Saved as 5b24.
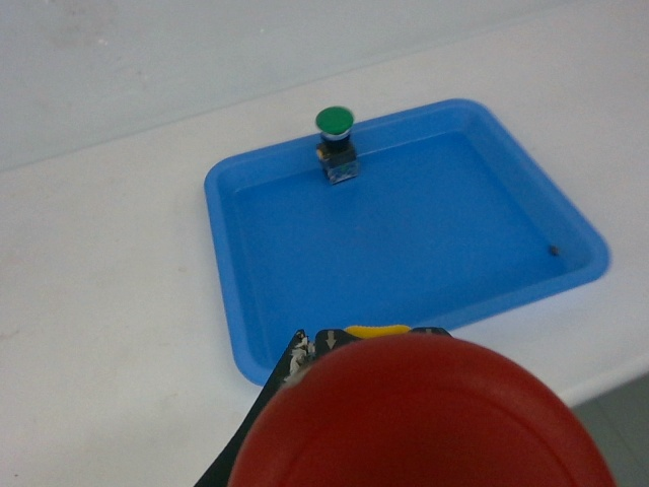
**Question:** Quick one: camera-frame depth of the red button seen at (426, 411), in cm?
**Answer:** 7.6

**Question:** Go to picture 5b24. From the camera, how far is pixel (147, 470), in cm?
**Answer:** 30.3

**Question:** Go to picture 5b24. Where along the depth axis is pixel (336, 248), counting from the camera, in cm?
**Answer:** 39.9

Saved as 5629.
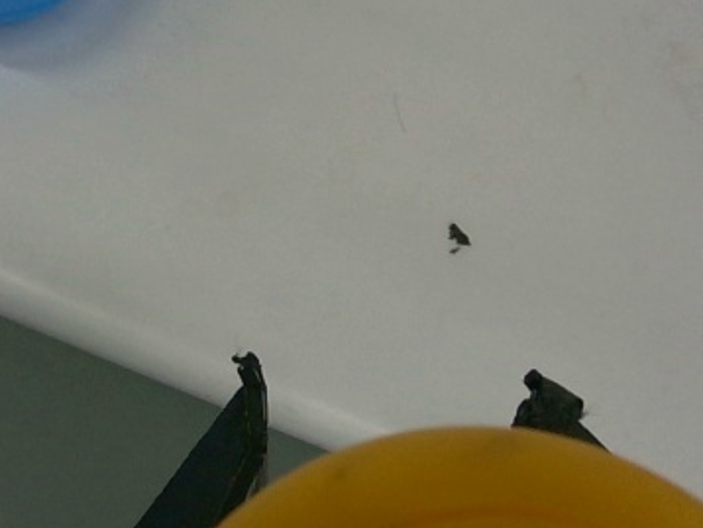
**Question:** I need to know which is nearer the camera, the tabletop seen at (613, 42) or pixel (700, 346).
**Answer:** pixel (700, 346)

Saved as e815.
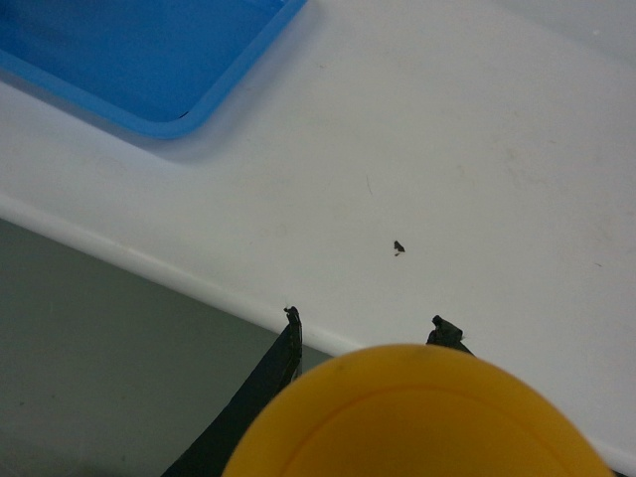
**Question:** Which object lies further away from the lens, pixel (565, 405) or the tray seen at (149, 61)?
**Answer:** tray seen at (149, 61)

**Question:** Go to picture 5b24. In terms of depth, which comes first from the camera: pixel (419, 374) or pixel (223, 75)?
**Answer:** pixel (419, 374)

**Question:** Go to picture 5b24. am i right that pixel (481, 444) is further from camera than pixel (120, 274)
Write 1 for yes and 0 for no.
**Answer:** 0

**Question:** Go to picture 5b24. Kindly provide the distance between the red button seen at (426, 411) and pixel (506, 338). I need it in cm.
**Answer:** 29.4

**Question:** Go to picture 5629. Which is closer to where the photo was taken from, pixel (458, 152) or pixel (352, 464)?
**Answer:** pixel (352, 464)

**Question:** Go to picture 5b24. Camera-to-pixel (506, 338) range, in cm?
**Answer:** 33.8

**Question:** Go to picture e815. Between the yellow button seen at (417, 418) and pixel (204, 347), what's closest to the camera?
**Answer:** yellow button seen at (417, 418)

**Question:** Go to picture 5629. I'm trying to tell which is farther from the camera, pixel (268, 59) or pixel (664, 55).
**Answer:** pixel (664, 55)

